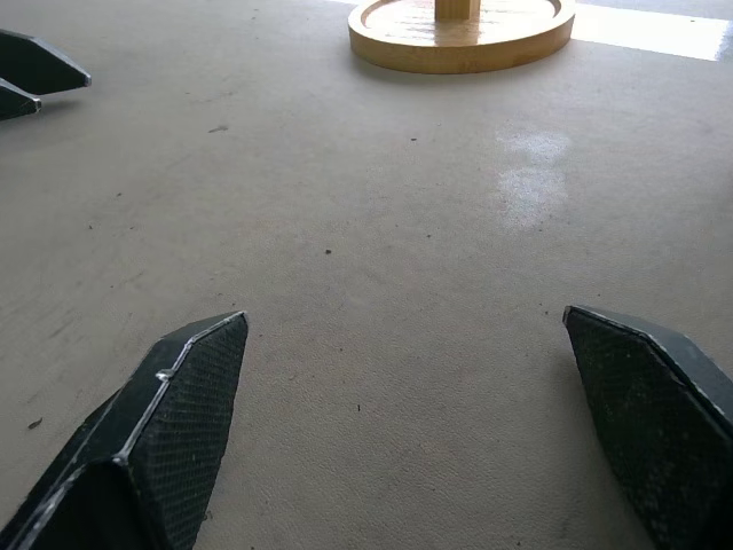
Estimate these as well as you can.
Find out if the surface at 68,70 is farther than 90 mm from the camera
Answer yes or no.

yes

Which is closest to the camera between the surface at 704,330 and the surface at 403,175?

the surface at 704,330

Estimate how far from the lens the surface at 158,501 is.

62 mm

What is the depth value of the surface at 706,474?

61 mm

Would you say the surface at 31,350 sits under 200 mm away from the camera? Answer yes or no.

yes

